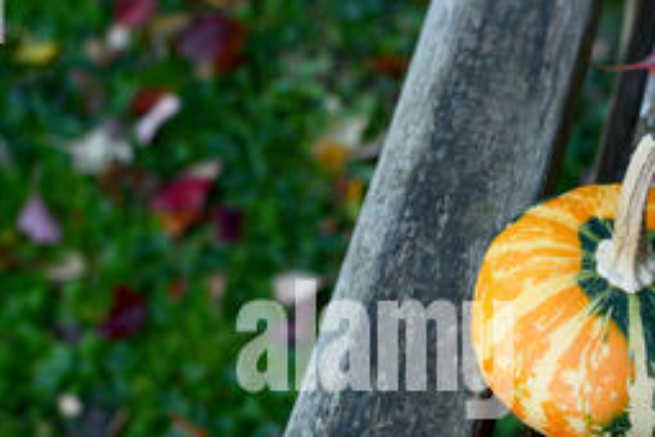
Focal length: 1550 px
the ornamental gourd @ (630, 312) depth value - 460 mm
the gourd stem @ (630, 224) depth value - 450 mm
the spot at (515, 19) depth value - 559 mm
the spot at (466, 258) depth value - 518 mm
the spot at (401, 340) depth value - 505 mm
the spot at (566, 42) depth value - 554 mm
